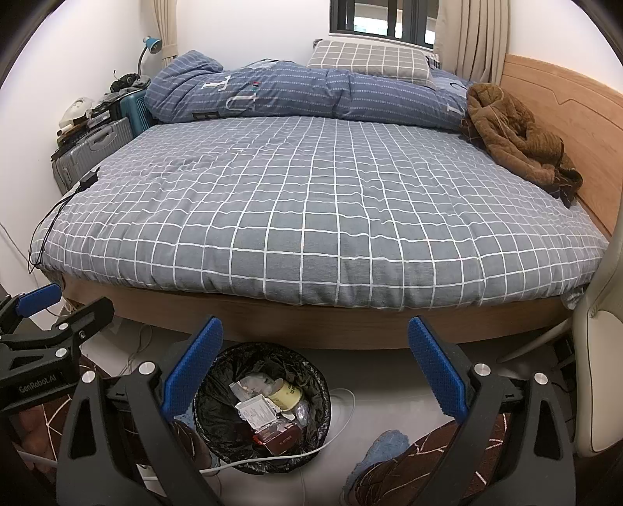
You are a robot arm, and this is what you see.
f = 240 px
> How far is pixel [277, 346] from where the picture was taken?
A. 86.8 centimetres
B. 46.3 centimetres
B. 46.3 centimetres
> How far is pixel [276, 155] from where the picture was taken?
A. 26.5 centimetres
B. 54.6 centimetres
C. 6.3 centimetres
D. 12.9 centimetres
B. 54.6 centimetres
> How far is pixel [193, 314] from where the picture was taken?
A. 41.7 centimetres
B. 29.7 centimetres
A. 41.7 centimetres
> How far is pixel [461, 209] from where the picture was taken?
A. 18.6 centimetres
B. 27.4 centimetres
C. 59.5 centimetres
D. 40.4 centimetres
D. 40.4 centimetres
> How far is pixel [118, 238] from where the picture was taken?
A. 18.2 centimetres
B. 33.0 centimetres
B. 33.0 centimetres
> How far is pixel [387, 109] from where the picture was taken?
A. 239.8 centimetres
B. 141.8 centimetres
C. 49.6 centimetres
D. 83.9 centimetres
D. 83.9 centimetres
